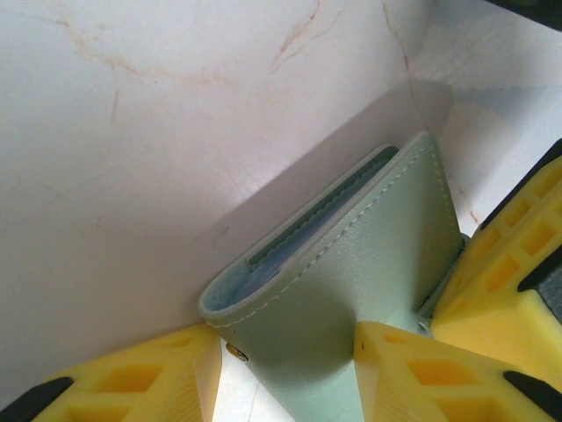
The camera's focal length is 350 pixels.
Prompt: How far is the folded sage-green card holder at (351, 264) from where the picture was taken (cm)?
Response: Approx. 8.8 centimetres

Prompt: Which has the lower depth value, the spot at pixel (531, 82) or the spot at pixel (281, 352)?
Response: The spot at pixel (281, 352)

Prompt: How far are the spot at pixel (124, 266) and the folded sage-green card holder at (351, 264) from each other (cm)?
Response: Approx. 5.4 centimetres

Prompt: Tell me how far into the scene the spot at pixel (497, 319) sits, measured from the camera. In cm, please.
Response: Approx. 7.9 centimetres

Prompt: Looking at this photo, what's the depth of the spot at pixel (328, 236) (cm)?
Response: Approx. 8.3 centimetres

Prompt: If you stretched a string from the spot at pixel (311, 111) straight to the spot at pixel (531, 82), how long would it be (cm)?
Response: Approx. 11.3 centimetres

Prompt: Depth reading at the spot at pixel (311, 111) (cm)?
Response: Approx. 9.2 centimetres

